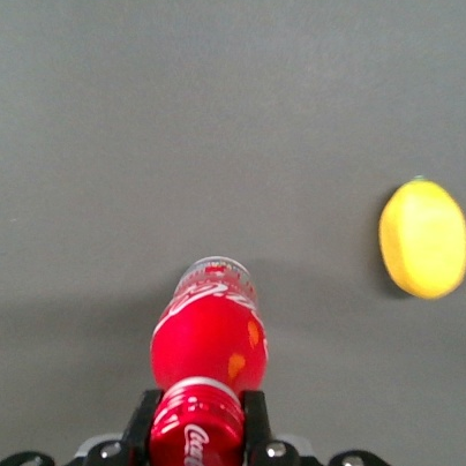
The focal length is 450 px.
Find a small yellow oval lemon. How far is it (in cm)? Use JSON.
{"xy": [423, 239], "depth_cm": 30.6}
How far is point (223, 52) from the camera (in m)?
0.317
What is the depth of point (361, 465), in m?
0.099
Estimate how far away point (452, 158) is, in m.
0.337
